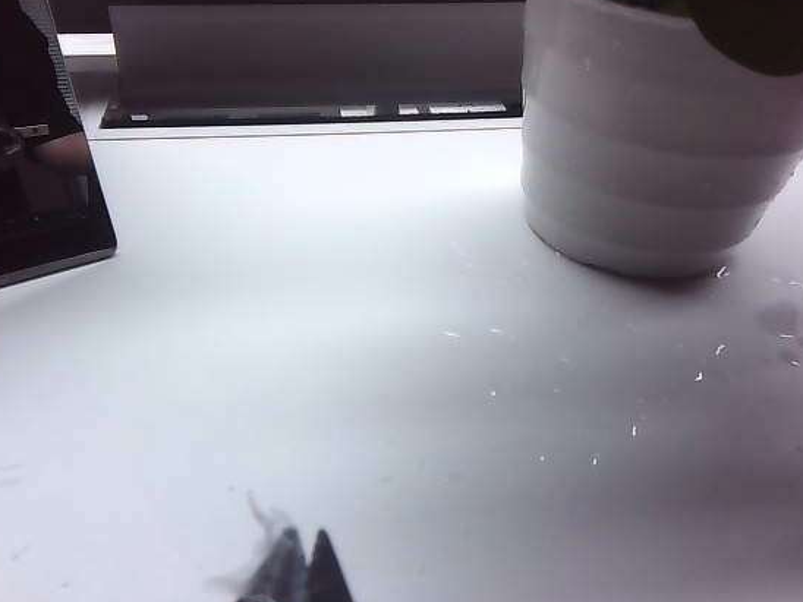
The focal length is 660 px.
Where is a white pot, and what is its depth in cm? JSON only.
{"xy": [663, 145], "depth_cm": 28.6}
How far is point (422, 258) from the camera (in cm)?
35.2
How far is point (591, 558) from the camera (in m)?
0.221
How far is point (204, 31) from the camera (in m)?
0.519
